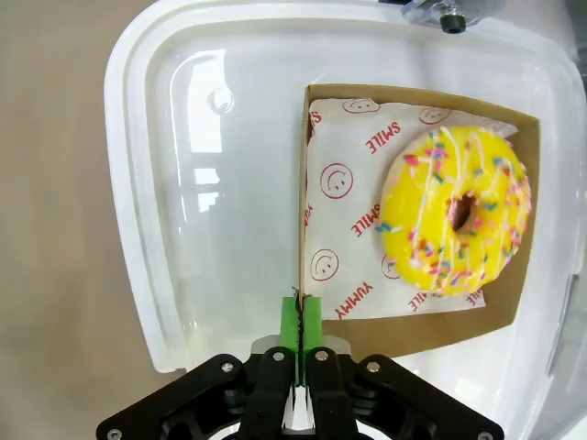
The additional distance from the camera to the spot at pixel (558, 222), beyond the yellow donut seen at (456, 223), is 41 millimeters.
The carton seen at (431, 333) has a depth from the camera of 179 millimeters.
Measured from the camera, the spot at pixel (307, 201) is 166 millimeters away.
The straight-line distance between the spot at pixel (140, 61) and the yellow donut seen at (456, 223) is 172 millimeters.
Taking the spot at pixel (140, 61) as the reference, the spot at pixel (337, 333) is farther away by 57 millimeters.
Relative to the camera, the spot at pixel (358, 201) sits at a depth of 170 millimeters.
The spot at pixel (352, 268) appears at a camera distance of 178 millimeters.
